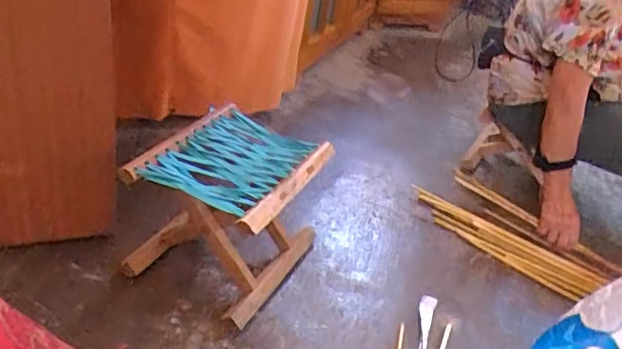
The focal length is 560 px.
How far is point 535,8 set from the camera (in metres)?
1.194

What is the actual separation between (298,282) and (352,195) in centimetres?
30.3

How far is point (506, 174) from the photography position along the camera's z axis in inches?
56.91

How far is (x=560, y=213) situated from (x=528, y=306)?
22.0cm

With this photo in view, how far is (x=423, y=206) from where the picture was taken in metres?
1.285

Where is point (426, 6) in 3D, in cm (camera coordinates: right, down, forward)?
(43.5, -63.0, 209.2)

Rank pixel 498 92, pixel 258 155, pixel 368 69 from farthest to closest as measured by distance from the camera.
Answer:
pixel 368 69, pixel 498 92, pixel 258 155

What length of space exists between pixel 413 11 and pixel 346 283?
1.425 meters

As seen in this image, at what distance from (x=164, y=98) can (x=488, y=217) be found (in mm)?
777

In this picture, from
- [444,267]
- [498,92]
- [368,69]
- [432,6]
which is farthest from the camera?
[432,6]

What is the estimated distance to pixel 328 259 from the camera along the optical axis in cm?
109.7

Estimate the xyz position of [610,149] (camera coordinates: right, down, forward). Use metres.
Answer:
(0.700, -0.058, 1.302)

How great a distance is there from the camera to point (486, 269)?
115.7 cm

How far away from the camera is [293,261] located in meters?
1.049

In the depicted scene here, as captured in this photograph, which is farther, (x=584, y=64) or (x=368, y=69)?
(x=368, y=69)

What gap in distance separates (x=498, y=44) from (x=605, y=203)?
49.7 cm

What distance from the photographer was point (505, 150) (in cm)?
142.4

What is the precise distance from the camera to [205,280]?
39.79 inches

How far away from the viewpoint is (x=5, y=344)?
0.242m

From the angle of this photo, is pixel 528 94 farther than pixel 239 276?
Yes

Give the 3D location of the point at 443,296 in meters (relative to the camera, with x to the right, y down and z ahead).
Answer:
(0.261, 0.242, 1.102)

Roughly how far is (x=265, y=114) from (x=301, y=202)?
38.4 centimetres

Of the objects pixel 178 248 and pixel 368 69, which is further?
pixel 368 69
